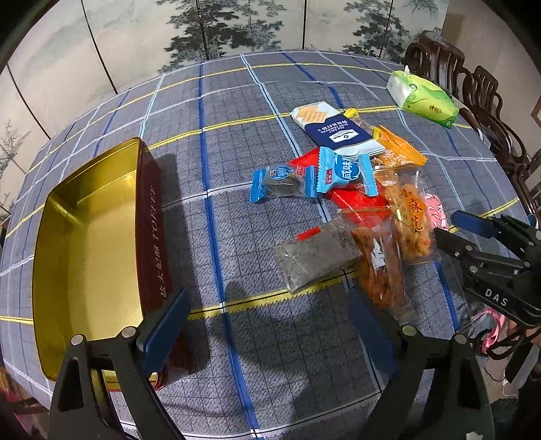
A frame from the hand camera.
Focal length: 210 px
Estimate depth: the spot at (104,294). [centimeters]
15.5 cm
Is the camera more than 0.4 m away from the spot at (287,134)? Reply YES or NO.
NO
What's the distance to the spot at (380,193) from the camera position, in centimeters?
17.3 cm
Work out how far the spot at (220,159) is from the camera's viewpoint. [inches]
8.6 in
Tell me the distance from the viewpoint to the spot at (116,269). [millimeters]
167 mm
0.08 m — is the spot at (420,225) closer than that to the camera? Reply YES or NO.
NO
